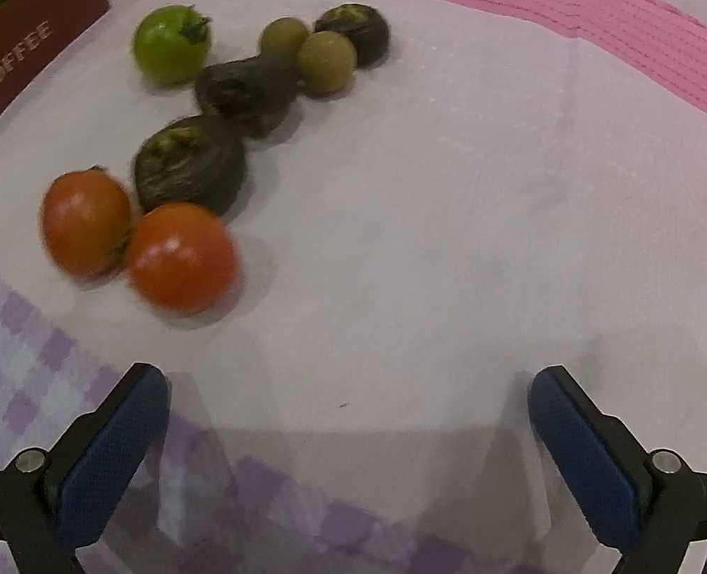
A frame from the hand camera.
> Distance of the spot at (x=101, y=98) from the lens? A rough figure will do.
~17 cm
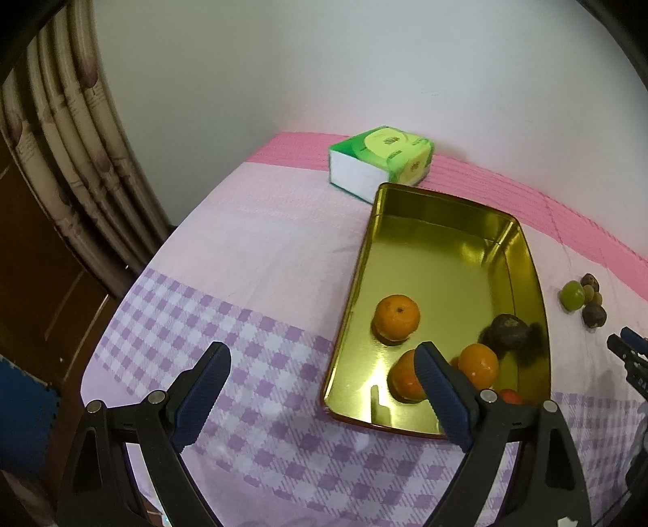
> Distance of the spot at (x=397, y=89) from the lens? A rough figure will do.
~33 cm
